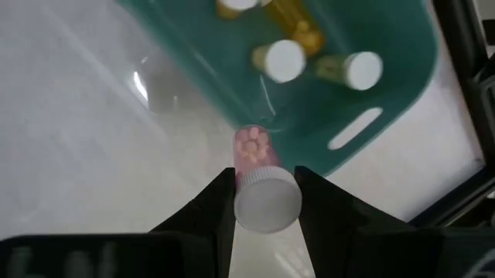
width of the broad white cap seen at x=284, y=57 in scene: 1.0 in.
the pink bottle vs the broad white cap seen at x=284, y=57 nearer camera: The pink bottle.
